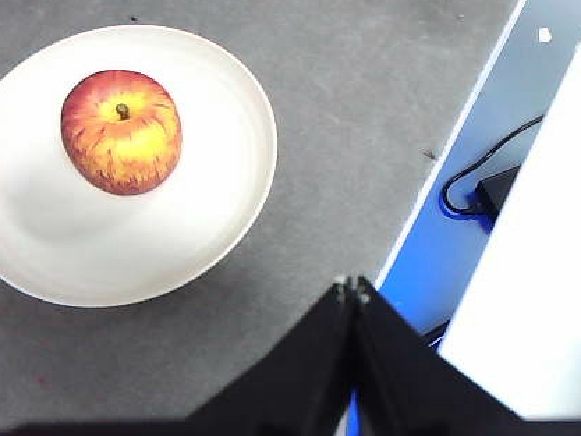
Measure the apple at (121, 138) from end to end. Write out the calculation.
Real size ≈ 7.8 cm
Opposite edges: (121, 70), (121, 194)
Size in pixels = 194 - 70 = 124 px
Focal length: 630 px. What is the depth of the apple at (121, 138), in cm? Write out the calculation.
Depth = focal length × real size / size in pixels = 630 × 7.8 / 124 = 39.6 cm
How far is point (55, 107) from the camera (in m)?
0.436
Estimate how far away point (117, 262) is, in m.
0.397
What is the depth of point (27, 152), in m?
0.422
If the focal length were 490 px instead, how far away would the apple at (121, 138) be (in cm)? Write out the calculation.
Depth = focal length × real size / size in pixels = 490 × 7.8 / 124 = 30.8 cm
